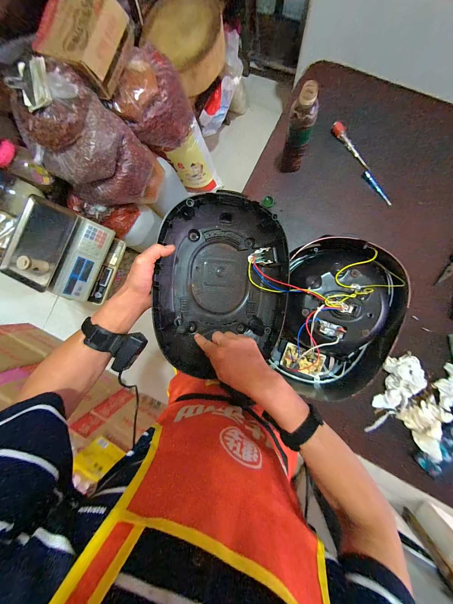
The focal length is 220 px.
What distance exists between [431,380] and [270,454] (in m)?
0.527

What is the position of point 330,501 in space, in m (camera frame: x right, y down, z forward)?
(0.151, 0.289, 0.313)

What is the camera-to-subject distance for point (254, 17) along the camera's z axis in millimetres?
1195

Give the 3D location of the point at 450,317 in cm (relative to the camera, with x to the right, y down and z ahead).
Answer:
(59.2, 4.0, 56.9)

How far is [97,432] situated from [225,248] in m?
1.179

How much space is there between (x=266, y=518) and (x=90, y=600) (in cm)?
16.3

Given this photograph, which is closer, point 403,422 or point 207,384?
point 207,384

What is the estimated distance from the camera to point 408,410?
1.846 ft

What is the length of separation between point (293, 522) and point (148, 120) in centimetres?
121.4

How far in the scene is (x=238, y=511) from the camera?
21.9 centimetres

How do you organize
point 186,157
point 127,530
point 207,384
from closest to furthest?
point 127,530 < point 207,384 < point 186,157

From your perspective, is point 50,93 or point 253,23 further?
point 253,23

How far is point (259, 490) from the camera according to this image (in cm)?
25.7

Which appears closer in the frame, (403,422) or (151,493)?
(151,493)

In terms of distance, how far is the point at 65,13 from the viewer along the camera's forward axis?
690 mm

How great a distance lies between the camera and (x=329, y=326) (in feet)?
1.434

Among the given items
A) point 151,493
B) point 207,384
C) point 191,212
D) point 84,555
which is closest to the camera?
point 84,555

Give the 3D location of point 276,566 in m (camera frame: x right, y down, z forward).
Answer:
(0.046, 0.241, 0.196)

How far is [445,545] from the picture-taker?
43.46 inches

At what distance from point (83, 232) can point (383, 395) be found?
1159mm

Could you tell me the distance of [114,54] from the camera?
2.351 feet

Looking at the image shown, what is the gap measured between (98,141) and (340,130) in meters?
0.758

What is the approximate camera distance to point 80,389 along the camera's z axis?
35.3cm
